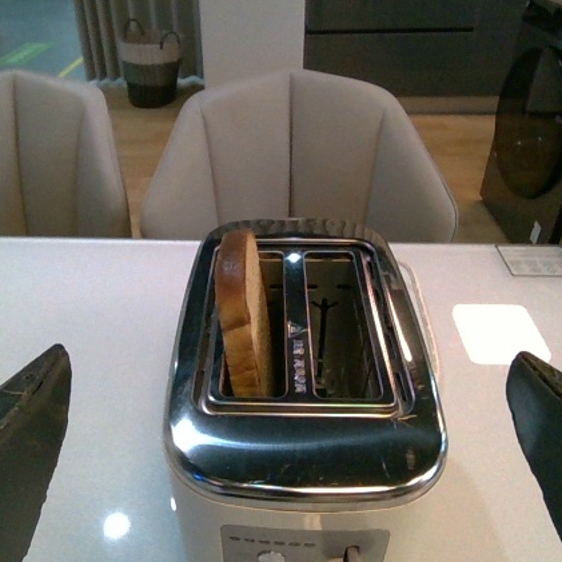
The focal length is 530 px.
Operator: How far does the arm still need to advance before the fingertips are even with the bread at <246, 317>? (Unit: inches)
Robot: 6.8 inches more.
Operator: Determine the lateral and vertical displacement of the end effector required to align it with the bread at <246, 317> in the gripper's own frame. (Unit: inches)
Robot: It's 0.3 inches to the left and 4.8 inches down in the gripper's frame.
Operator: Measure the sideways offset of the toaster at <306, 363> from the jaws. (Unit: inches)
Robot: My estimate is 1.1 inches to the right.
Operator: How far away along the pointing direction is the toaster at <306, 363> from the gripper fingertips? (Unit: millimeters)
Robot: 159 millimeters in the pointing direction.
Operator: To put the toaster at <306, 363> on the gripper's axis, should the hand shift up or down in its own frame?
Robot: Shift down.
